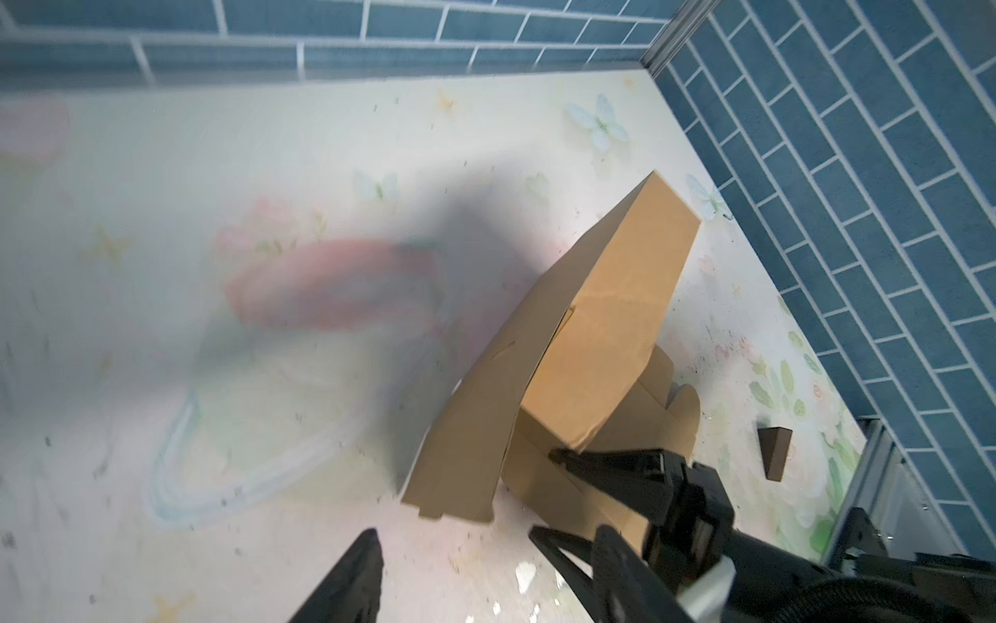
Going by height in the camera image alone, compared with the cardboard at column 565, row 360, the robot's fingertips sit lower.
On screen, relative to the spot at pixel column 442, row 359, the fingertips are lower.
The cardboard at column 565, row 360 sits 7 inches from the camera.
